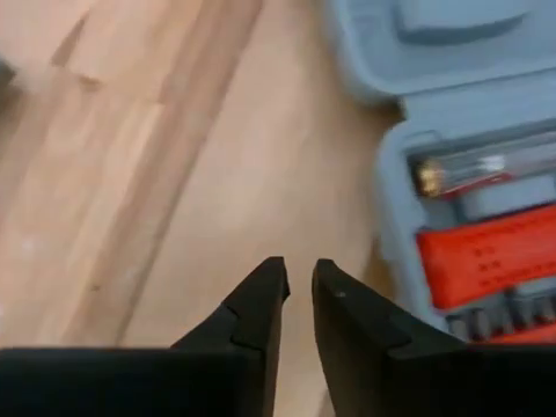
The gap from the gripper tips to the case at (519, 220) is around 0.07 metres.
